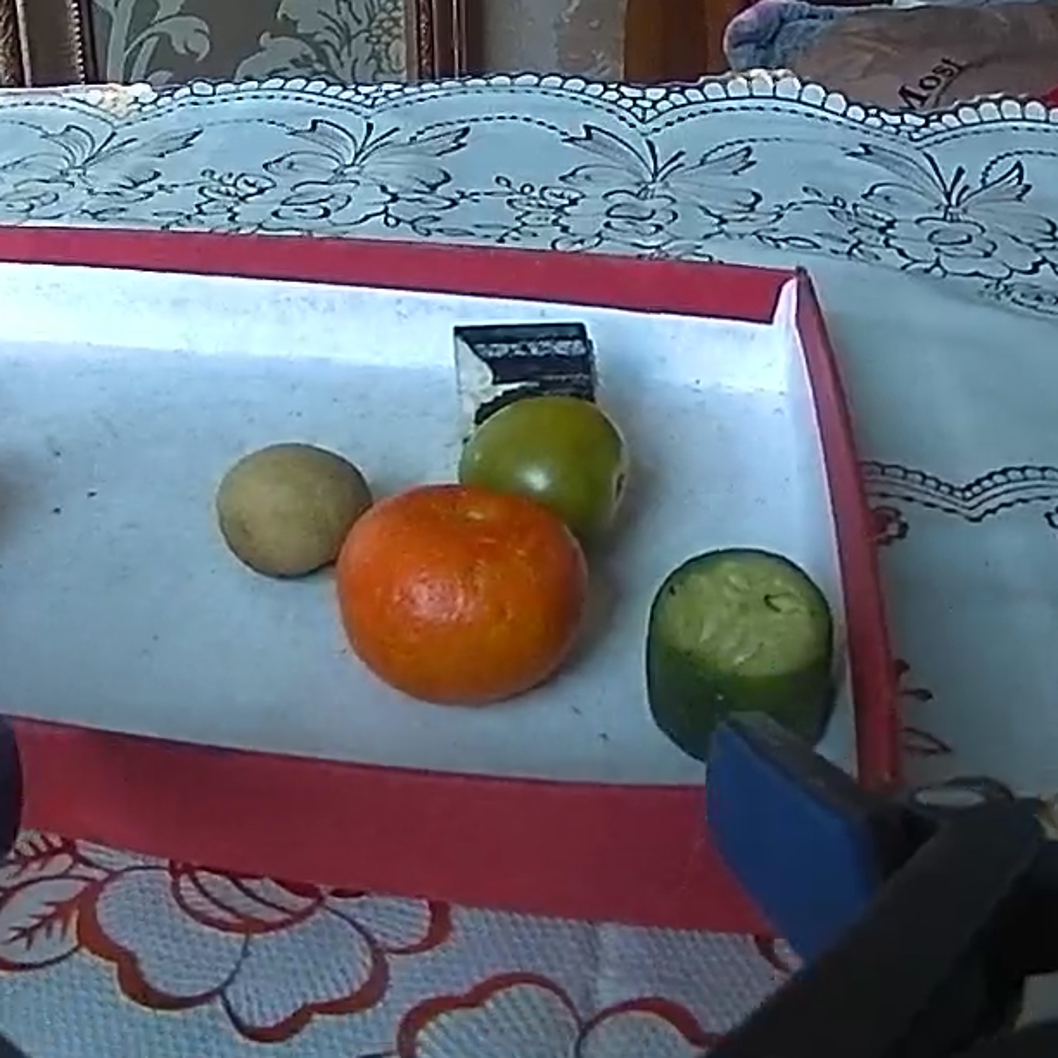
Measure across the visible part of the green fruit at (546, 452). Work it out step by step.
Actual span ≈ 3.2 cm
Opposite edges: (483, 419), (622, 493)
Span in the image = sqrt((622 - 483)^2 + (493 - 419)^2) = 157 px
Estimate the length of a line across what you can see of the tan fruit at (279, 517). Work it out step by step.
Actual span ≈ 2.8 cm
Opposite edges: (248, 568), (323, 448)
Span in the image = sqrt((323 - 248)^2 + (568 - 448)^2) = 142 px
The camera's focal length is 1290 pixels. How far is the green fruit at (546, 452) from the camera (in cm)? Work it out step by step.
Distance from the camera = focal length * actual span / span in the image = 1290 * 3.2 / 157 = 26.3 cm
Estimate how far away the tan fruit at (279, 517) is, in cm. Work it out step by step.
Distance from the camera = focal length * actual span / span in the image = 1290 * 2.8 / 142 = 25.4 cm
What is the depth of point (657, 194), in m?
0.47
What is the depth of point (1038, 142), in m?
0.50
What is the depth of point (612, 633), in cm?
24.3
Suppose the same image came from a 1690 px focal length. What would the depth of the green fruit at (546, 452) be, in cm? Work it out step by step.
Distance from the camera = focal length * actual span / span in the image = 1690 * 3.2 / 157 = 34.4 cm
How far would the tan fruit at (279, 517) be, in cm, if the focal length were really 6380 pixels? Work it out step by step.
Distance from the camera = focal length * actual span / span in the image = 6380 * 2.8 / 142 = 125.8 cm
